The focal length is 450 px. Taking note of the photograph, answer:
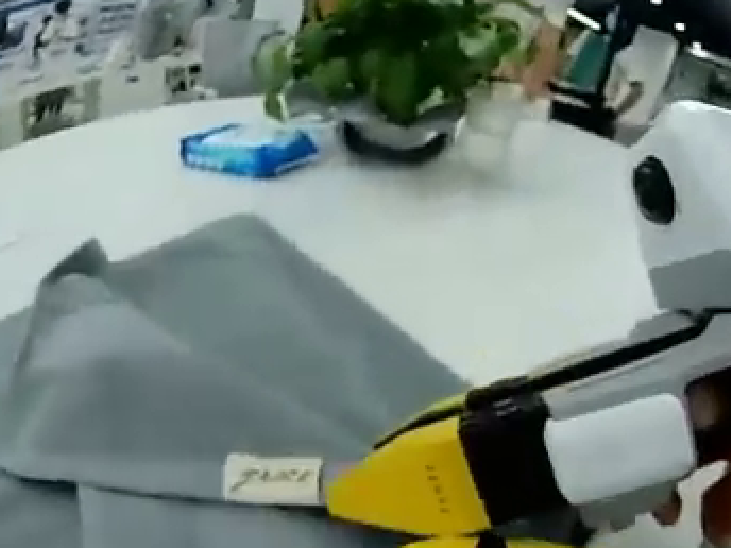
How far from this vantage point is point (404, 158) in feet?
1.980

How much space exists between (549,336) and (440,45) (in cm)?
38.3

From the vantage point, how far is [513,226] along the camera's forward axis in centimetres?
48.3

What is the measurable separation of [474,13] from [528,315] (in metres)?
0.420

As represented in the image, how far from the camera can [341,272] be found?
351mm

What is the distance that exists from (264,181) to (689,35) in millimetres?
6543

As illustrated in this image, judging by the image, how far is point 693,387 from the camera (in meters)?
0.080

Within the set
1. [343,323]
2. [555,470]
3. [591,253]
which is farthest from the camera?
[591,253]

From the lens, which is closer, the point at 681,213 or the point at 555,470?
the point at 555,470

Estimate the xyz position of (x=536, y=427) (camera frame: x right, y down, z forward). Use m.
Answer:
(0.036, 0.033, 0.088)

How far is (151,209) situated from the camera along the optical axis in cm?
43.8

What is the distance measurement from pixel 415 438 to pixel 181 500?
0.352 feet

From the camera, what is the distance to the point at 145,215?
42.3cm

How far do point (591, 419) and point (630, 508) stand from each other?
35 mm

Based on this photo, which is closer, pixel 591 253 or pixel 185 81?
pixel 591 253

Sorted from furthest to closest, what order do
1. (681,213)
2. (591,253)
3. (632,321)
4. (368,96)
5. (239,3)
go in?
(239,3)
(368,96)
(591,253)
(632,321)
(681,213)

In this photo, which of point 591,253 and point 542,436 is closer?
point 542,436

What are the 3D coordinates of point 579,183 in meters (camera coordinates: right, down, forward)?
(0.364, -0.170, 0.720)

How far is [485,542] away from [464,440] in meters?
0.029

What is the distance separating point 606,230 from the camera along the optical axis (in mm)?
527

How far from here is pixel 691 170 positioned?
106 mm

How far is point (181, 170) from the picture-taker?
1.798 feet

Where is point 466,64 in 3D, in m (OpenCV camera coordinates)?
(0.104, -0.253, 0.489)
